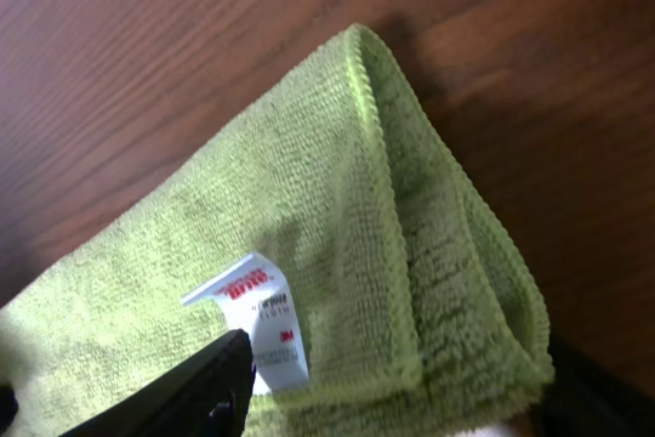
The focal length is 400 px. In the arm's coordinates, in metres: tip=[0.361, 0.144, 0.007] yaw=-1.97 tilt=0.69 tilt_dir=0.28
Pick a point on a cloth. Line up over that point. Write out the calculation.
Cloth: at (326, 186)
Going straight down, the gripper lands at: (382, 361)
Offset right in the picture ≈ -0.012 m
Offset up in the picture ≈ 0.042 m
Picture right, in the arm's axes = (cos(yaw), sin(yaw)) = (cos(-1.97), sin(-1.97)) = (-0.389, -0.921)
Picture up, in the arm's axes = (-sin(yaw), cos(yaw)) = (0.921, -0.389)
Move = offset right × picture right + offset up × picture up = -0.012 × (-0.389, -0.921) + 0.042 × (0.921, -0.389) = (0.043, -0.005) m
Goal = tip + move = (0.361, 0.144) + (0.043, -0.005) = (0.404, 0.139) m
Distance to move = √(0.043² + (-0.005)²) = 0.043 m
Lined up before the move (within 0.02 m)? 0.043 ≥ 0.02, so no
